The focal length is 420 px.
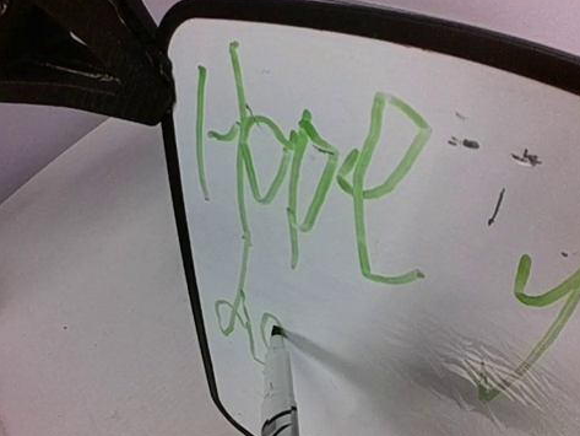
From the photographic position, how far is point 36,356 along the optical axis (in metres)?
0.291

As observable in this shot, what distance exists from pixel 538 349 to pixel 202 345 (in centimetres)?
15.3

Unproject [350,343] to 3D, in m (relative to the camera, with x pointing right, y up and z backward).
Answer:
(0.019, -0.038, -0.125)

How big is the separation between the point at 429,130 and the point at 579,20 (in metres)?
0.558

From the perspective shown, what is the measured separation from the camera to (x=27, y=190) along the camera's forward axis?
1.481ft

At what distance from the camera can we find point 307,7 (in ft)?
0.278

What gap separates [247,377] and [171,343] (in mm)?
122

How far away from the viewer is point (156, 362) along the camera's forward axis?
0.274 meters

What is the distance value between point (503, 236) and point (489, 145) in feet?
0.064

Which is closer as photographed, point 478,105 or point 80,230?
point 478,105

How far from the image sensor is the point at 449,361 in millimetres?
103

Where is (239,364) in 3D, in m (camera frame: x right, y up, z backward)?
(-0.022, -0.065, -0.179)

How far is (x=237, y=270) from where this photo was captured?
0.145m

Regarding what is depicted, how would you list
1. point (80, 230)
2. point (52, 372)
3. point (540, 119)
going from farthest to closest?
1. point (80, 230)
2. point (52, 372)
3. point (540, 119)

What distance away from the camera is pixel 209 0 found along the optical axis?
0.099 meters

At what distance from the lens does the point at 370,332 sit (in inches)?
4.61

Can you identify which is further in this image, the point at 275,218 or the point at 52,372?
the point at 52,372

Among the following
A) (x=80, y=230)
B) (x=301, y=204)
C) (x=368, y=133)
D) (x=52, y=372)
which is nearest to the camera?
(x=368, y=133)

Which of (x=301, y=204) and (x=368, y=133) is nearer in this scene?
(x=368, y=133)

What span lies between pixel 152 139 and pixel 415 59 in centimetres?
43.1

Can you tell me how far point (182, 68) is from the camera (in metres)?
0.116

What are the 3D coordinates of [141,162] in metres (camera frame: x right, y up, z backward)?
(-0.160, 0.061, -0.437)

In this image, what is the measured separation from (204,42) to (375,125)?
0.174 feet
